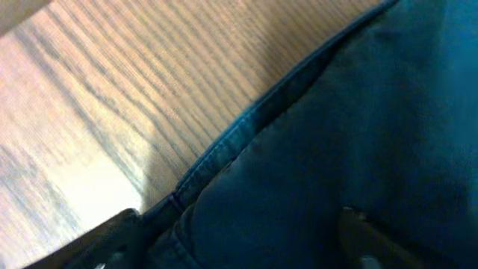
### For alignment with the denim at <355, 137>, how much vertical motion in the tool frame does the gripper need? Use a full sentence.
To bring the jaws onto the denim at <355, 137> vertically in the wrist view, the gripper should travel 24 millimeters up.

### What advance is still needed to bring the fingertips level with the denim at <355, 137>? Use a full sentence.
In the gripper's forward direction, the gap from the tips to the denim at <355, 137> measures 25 millimeters.

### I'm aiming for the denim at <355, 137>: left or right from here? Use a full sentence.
Aligning the TCP with the denim at <355, 137> requires a shift to the right.

